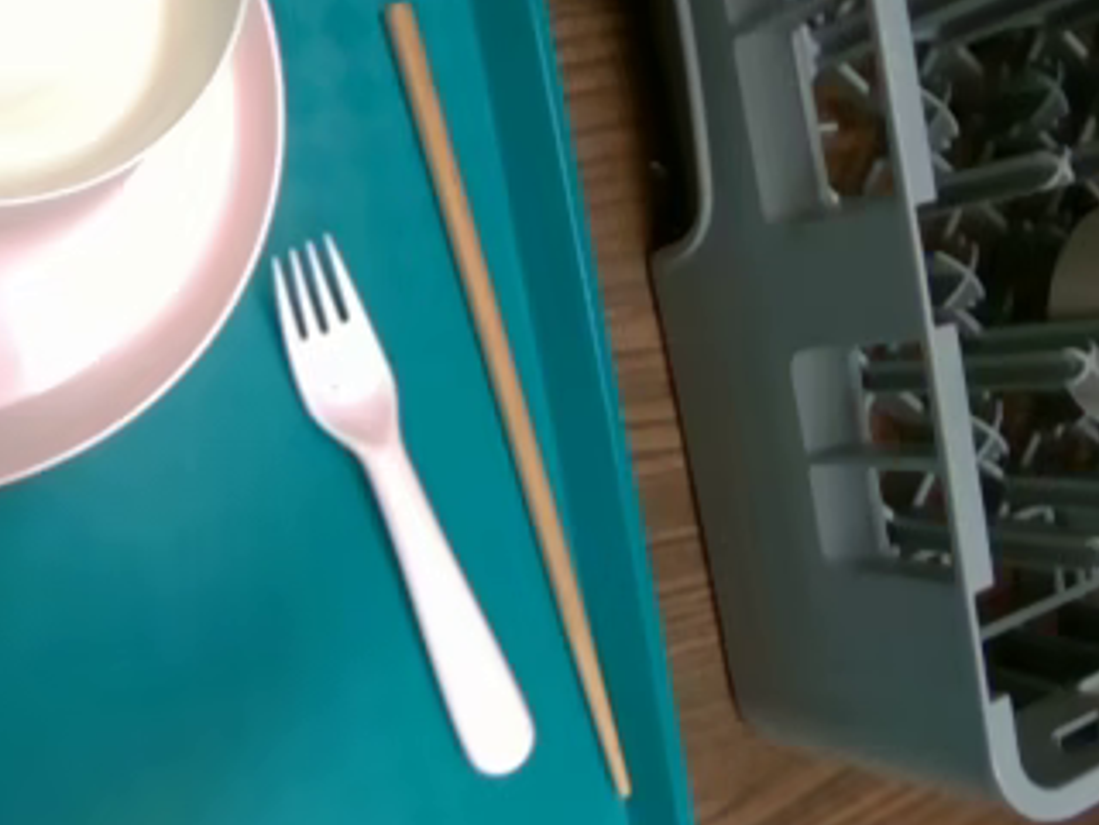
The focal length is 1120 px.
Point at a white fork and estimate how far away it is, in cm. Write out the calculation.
Pixel: (345, 379)
Edge pixels: (293, 253), (503, 772)
Size in pixels = sqrt((503 - 293)**2 + (772 - 253)**2) = 560 px
Actual size ~ 15.7 cm
Depth = focal length * actual size / size in pixels = 1120 * 15.7 / 560 = 31.4 cm
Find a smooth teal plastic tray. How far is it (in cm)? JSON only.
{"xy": [84, 661], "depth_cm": 28.1}
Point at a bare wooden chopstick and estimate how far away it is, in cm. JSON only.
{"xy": [413, 56], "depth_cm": 30.2}
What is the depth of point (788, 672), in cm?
34.2
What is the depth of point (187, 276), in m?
0.275
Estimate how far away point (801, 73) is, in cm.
28.5
